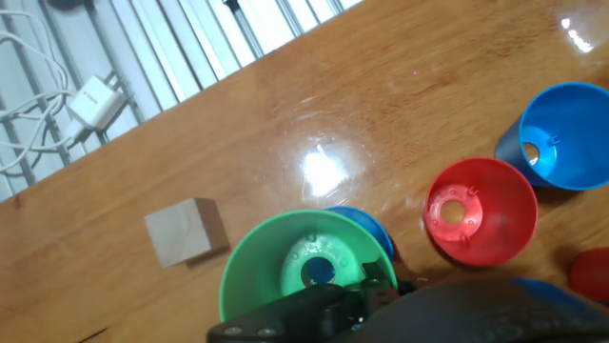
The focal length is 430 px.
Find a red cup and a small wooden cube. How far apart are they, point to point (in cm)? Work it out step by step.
Red cup: pixel (481, 182), depth ~ 36.6 cm
Small wooden cube: pixel (186, 233), depth ~ 37.1 cm
Gap in the image plane ~ 25.5 cm
Depth gap = 37.1 - 36.6 = 0.5 cm
Total distance = sqrt(gap in the image plane**2 + depth gap**2) = sqrt(25.5**2 + 0.5**2) = 25.5 cm
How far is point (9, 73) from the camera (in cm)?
46.7
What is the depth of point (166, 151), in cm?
43.5
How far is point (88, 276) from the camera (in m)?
0.43
